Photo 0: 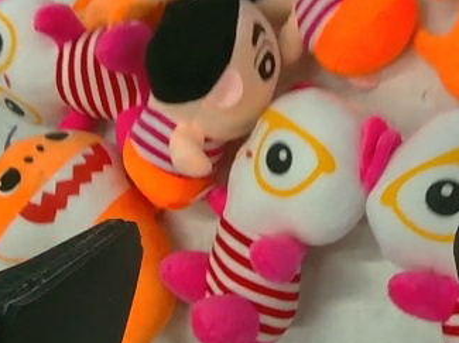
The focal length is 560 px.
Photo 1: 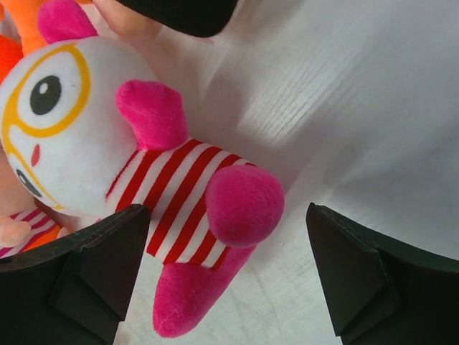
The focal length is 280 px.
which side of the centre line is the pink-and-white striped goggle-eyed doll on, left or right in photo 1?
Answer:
Left
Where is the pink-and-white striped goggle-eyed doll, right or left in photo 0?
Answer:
Right
